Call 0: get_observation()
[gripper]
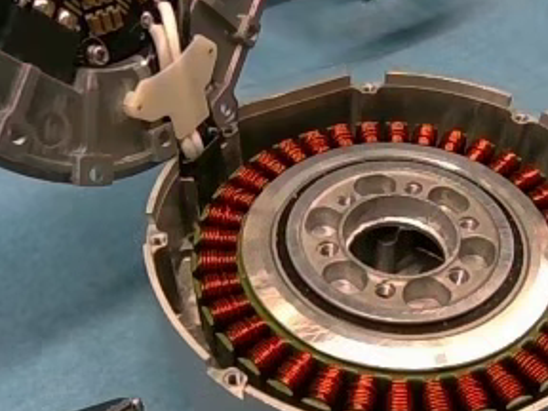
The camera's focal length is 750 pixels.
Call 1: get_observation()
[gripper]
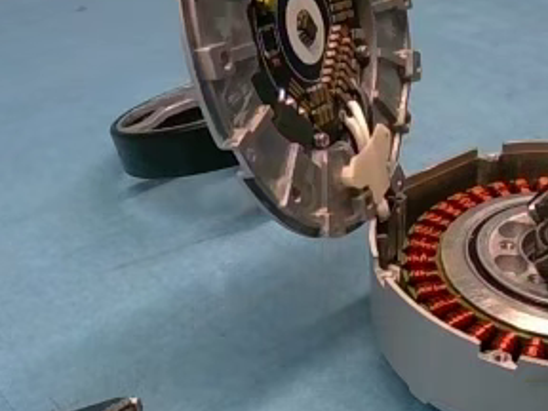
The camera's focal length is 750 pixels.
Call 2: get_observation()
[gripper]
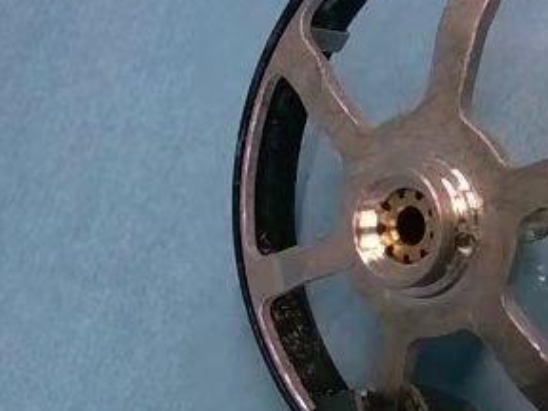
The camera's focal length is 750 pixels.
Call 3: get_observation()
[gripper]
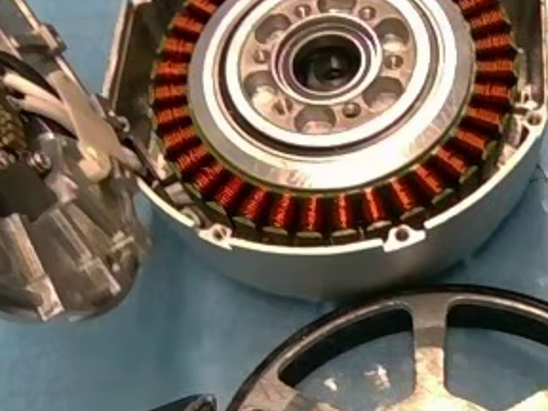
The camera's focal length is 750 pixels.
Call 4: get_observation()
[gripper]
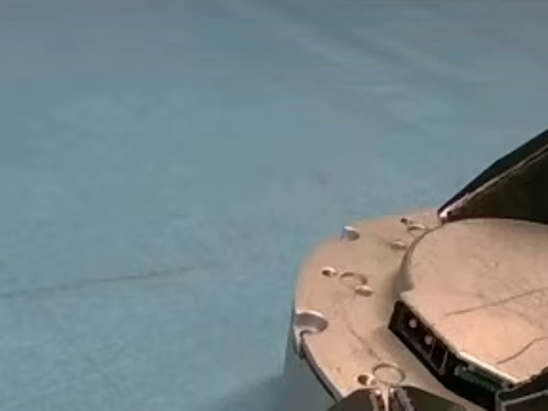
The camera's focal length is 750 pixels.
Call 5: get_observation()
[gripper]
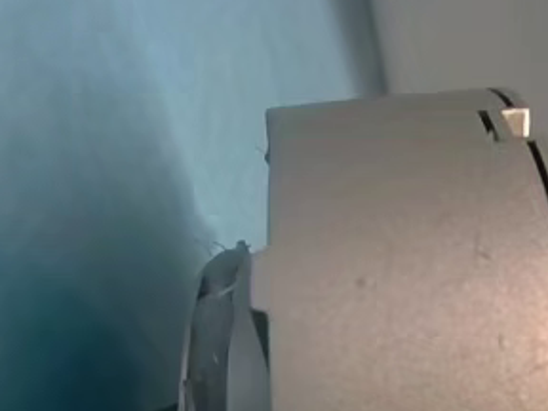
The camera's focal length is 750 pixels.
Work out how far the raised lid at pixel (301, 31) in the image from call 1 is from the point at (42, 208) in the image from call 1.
5.0 in

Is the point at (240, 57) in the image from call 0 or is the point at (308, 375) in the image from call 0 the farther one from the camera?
The point at (240, 57) in the image from call 0 is the farther one.

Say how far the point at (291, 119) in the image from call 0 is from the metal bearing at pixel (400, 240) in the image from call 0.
Somewhere around 1.5 in.

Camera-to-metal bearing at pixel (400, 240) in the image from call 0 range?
Depth: 6.0 in.

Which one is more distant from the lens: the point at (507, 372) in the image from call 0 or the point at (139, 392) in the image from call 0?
The point at (139, 392) in the image from call 0 is the more distant one.

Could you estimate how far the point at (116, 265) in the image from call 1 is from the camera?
Somewhere near 8.9 in.

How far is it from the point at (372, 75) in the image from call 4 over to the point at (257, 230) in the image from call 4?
About 7.5 in apart.

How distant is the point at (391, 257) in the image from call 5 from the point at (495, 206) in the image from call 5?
Roughly 0.5 in in a straight line.

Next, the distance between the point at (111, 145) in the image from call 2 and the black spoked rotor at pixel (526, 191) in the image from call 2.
It's about 4.1 in.

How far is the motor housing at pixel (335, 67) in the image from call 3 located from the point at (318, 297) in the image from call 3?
I get 1.9 in.

